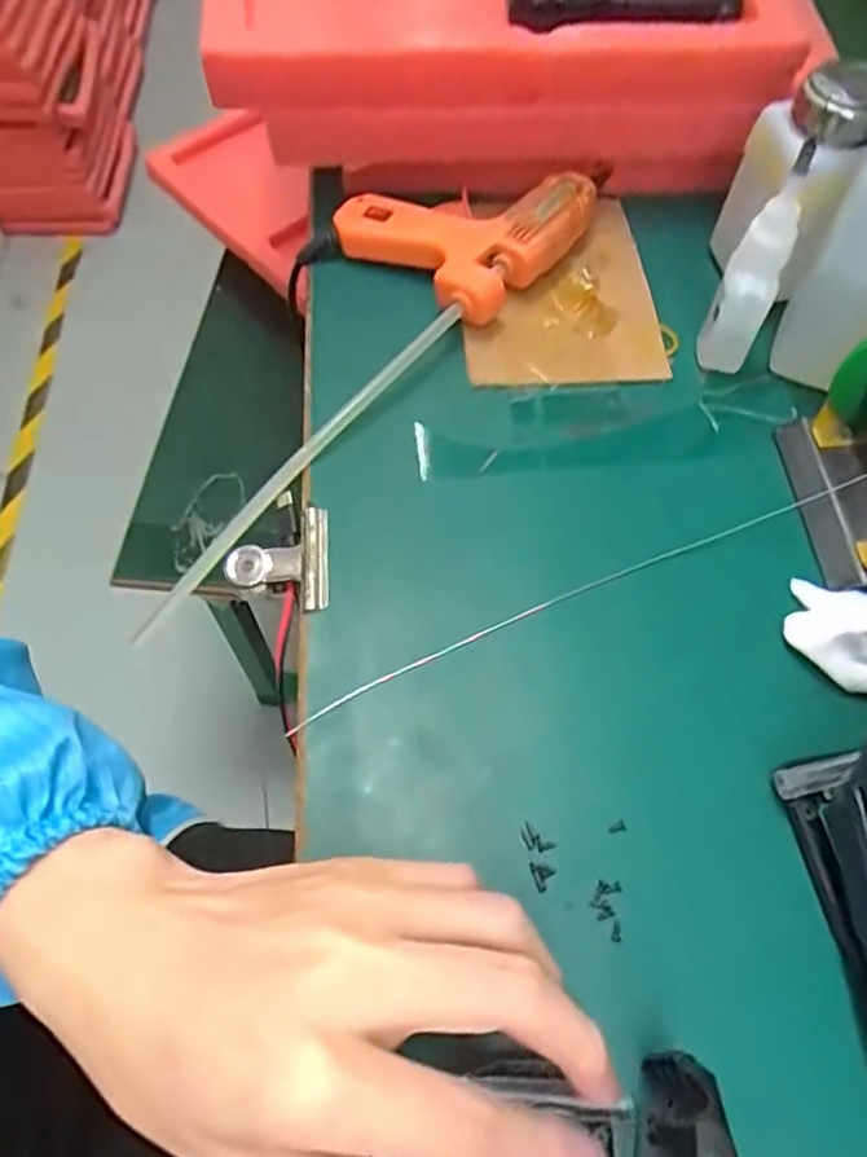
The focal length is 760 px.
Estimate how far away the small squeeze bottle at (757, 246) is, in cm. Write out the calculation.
Edge pixels: (808, 138), (715, 372)
Real size ≈ 11.4 cm
Apparent size = √((808 − 715)² + (372 − 138)²) = 252 px
Depth = focal length × real size ÷ apparent size = 760 × 11.4 ÷ 252 = 34.4 cm
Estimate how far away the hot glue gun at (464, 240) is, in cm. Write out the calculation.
Edge pixels: (333, 229), (596, 199)
Real size ≈ 14.6 cm
Apparent size = √((596 − 333)² + (229 − 199)²) = 265 px
Depth = focal length × real size ÷ apparent size = 760 × 14.6 ÷ 265 = 41.9 cm
